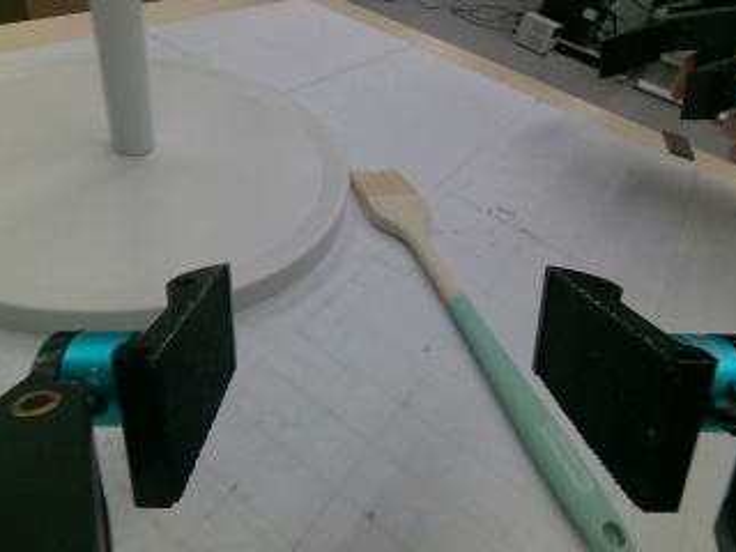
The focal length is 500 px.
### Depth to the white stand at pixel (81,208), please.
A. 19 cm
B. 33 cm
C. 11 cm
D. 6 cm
A

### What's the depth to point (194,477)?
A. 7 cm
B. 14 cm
B

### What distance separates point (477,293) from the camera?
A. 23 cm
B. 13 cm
A

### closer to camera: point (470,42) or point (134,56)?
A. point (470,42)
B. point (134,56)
B

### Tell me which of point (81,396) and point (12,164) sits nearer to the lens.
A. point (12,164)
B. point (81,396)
B

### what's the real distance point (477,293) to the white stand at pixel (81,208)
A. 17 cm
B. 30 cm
A

